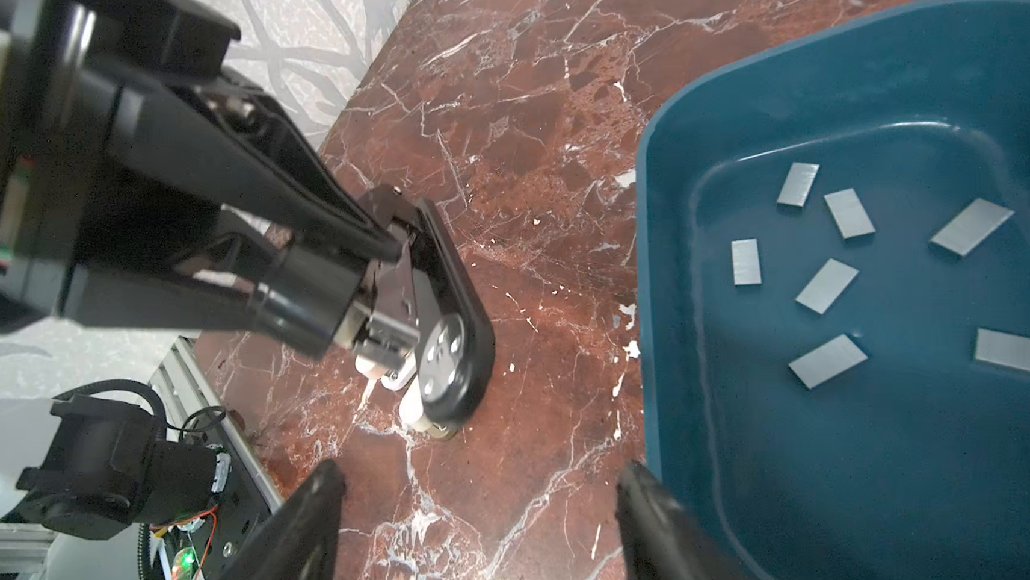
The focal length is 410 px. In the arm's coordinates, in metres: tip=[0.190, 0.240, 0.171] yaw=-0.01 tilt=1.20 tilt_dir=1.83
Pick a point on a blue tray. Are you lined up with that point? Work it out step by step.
Blue tray: pixel (879, 488)
Where the gripper would land if lowered straight down: (652, 526)
Gap right in the picture ~ 0.093 m
Gap up in the picture ~ 0.008 m
Picture right, in the arm's axes = (cos(yaw), sin(yaw)) = (cos(-0.01), sin(-0.01)) = (1.000, -0.010)
Picture up, in the arm's axes = (-sin(yaw), cos(yaw)) = (0.010, 1.000)
Move = gap right * picture right + gap up * picture up = 0.093 * (1.000, -0.010) + 0.008 * (0.010, 1.000) = (0.093, 0.007) m
New position = tip + move = (0.190, 0.240) + (0.093, 0.007) = (0.283, 0.247) m
Distance to move = sqrt(0.093**2 + 0.007**2) = 0.093 m
Lined up (within 0.02 m)? 0.093 >= 0.02, so no
